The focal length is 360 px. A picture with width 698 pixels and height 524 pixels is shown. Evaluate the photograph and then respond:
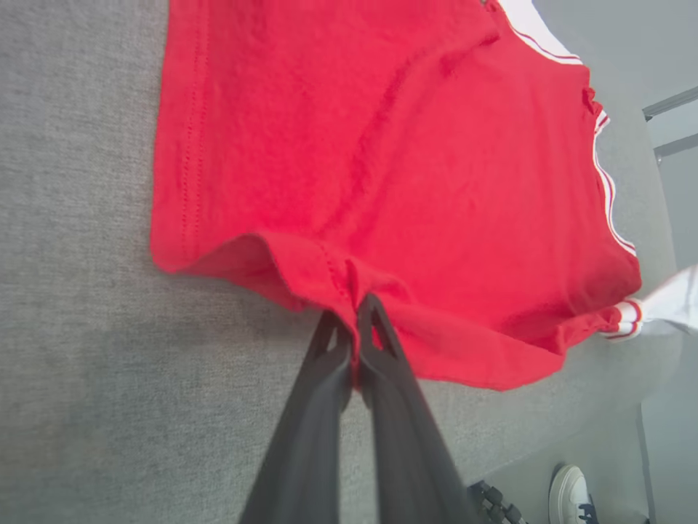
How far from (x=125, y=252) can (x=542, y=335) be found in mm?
252

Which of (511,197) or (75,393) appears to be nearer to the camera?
(75,393)

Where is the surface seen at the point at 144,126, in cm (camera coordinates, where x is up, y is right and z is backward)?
(5.3, -8.0, -14.3)

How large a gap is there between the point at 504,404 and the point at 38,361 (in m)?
0.266

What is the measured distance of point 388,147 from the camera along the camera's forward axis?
20.1 cm

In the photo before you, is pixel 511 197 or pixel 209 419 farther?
pixel 511 197

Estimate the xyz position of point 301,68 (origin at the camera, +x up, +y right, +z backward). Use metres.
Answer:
(0.096, -0.024, -0.181)

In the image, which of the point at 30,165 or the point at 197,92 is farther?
the point at 197,92

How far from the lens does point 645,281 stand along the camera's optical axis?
0.416 meters

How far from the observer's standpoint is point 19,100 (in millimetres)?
124

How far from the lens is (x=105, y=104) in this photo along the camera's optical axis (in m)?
0.137

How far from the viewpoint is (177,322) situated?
0.474 feet

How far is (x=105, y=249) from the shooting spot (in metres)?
0.133

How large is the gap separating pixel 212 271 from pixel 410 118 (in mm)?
145

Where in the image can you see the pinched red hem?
[333, 272]

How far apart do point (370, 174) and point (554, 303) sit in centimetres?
19.0

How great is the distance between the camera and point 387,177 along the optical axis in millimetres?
198

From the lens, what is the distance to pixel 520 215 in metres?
0.260
